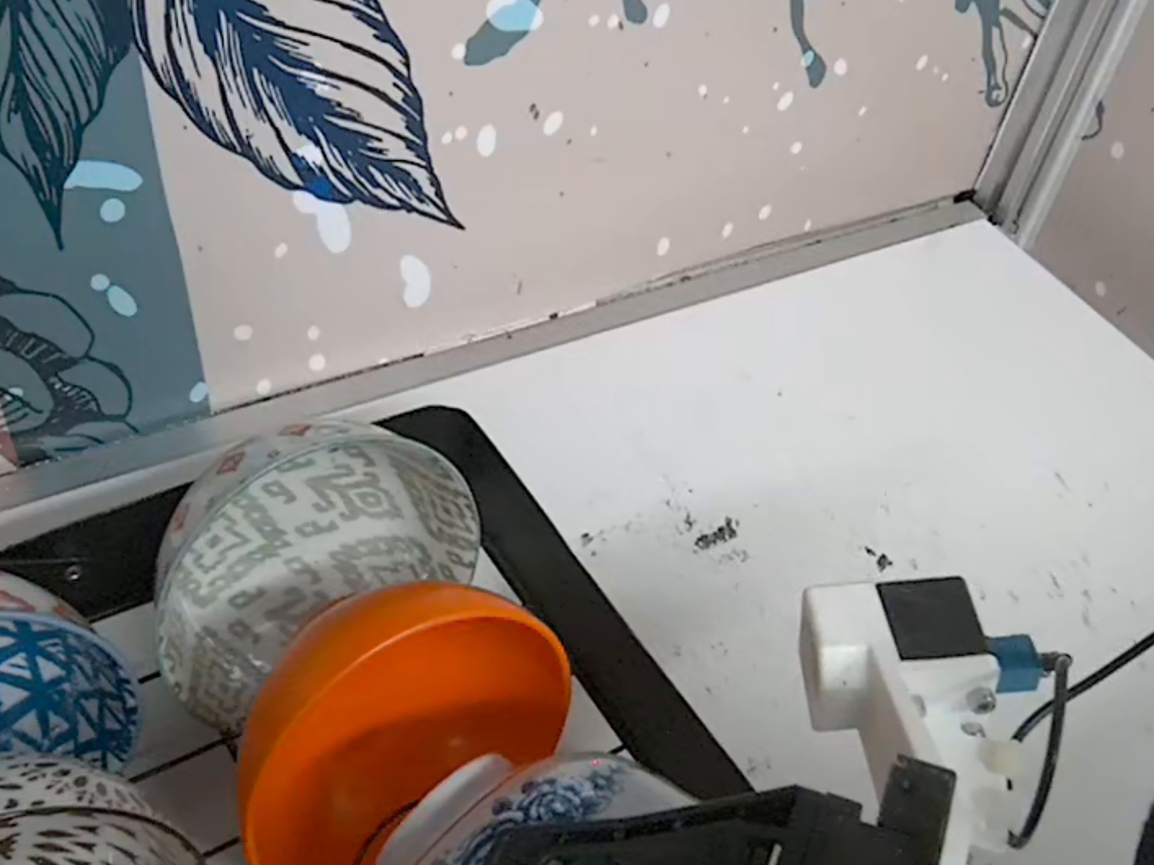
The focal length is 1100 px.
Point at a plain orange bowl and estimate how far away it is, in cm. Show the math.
Location: (423, 673)
Edge pixels: (245, 845), (523, 610)
Apparent span = √((523 - 245)² + (845 - 610)²) = 364 px
True span ≈ 10.5 cm
Distance = focal length × true span / apparent span = 1100 × 10.5 / 364 = 31.7 cm
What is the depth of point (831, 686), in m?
0.297
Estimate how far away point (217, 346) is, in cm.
53.3
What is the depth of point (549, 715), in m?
0.381
